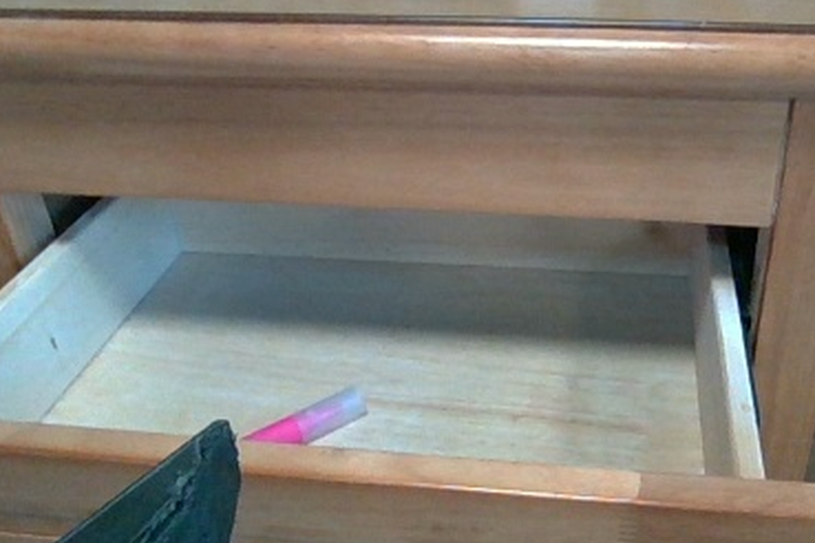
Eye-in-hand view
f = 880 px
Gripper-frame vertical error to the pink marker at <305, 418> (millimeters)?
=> down: 222 millimeters
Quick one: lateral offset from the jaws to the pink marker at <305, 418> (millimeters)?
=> left: 111 millimeters
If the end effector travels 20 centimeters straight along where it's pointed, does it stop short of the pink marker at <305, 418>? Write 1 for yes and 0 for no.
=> 1
